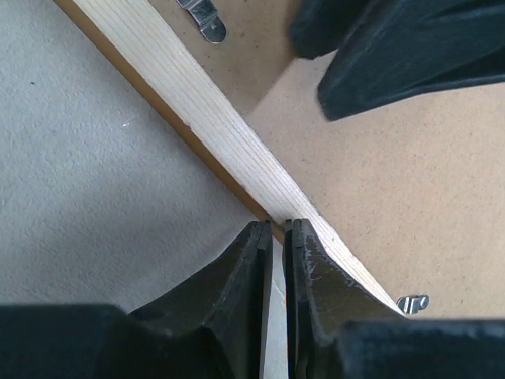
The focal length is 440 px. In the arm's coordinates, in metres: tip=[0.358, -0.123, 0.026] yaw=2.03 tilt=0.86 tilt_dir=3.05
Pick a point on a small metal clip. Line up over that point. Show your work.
Small metal clip: at (193, 0)
Where the gripper would land: (257, 218)
Gap right in the image ≈ -0.027 m
Gap up in the image ≈ 0.074 m
Image right, in the arm's axes = (cos(yaw), sin(yaw)) = (cos(2.03), sin(2.03)) = (-0.443, 0.896)
Image up, in the arm's axes = (-sin(yaw), cos(yaw)) = (-0.896, -0.443)
Move = gap right · image right + gap up · image up = -0.027 · (-0.443, 0.896) + 0.074 · (-0.896, -0.443) = (-0.054, -0.057) m
Target = tip + move = (0.358, -0.123) + (-0.054, -0.057) = (0.304, -0.180) m
Length of the move = √((-0.054)² + (-0.057)²) = 0.079 m
Lined up before moving (within 0.02 m)? 0.079 ≥ 0.02, so no
